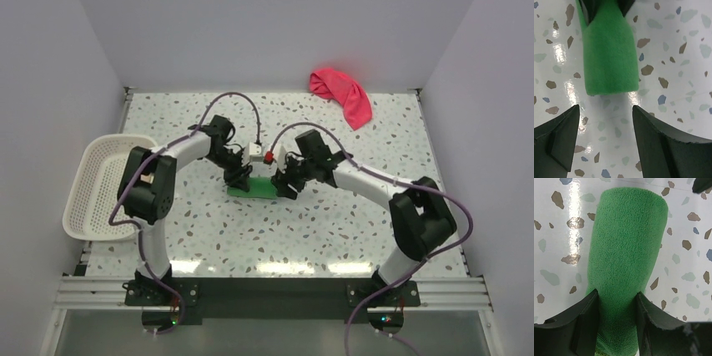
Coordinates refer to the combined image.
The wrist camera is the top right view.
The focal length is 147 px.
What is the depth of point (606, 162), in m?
0.227
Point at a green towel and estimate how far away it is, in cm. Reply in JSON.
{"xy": [609, 55], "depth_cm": 15.2}
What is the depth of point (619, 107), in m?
0.220
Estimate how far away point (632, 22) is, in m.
0.210
